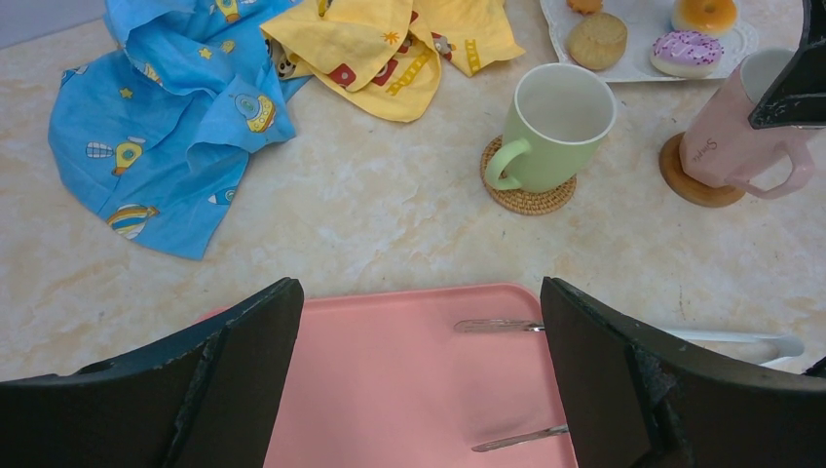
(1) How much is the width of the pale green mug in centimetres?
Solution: 7.3 cm.
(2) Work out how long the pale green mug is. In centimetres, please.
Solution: 11.1 cm.
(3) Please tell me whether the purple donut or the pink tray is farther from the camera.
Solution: The purple donut.
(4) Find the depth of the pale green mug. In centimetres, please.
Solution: 37.6 cm.
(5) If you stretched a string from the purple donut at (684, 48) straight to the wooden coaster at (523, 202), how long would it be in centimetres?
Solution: 24.8 cm.
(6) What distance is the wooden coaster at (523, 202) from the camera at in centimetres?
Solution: 41.3 cm.
